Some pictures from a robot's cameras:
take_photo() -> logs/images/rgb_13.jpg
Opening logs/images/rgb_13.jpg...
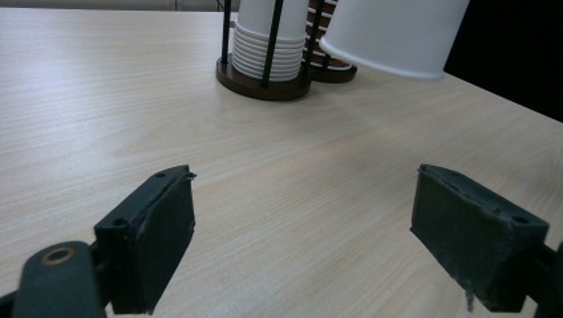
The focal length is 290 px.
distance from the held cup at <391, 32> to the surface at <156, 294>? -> ~0.151 m.
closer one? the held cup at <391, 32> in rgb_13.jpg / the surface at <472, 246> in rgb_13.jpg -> The surface at <472, 246> in rgb_13.jpg.
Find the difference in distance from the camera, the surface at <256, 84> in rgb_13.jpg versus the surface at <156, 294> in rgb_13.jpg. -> ~0.217 m.
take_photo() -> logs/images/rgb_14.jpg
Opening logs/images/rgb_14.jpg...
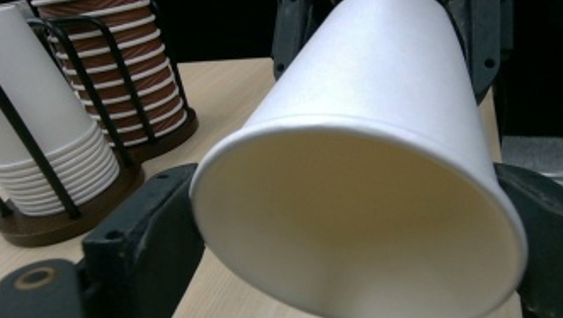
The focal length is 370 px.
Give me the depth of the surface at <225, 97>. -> ~0.452 m.
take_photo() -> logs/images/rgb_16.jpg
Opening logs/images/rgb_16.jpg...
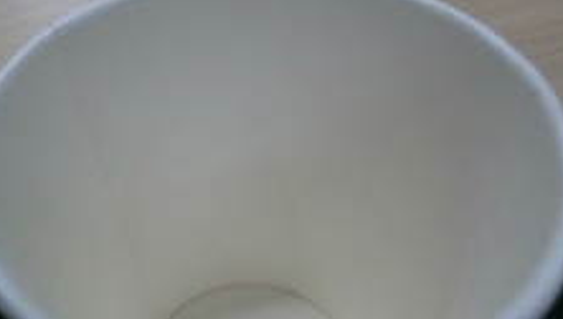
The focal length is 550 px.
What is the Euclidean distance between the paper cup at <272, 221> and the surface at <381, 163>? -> ~0.036 m.
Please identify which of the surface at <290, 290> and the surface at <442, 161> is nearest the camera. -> The surface at <442, 161>.
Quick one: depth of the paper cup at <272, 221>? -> ~0.132 m.
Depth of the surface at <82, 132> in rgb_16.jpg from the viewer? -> ~0.093 m.
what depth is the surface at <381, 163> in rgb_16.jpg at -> ~0.105 m.
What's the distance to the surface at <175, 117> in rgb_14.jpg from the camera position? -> ~0.363 m.
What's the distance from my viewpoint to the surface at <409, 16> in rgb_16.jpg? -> ~0.090 m.
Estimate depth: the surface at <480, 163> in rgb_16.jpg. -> ~0.084 m.
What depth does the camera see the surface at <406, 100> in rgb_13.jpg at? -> ~0.358 m.
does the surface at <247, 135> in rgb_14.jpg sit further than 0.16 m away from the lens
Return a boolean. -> False
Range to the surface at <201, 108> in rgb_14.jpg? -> ~0.436 m.
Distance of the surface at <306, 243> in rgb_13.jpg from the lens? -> ~0.159 m.
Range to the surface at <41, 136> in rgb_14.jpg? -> ~0.254 m.
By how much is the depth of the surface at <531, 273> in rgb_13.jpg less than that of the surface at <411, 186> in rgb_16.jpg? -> 0.043 m.
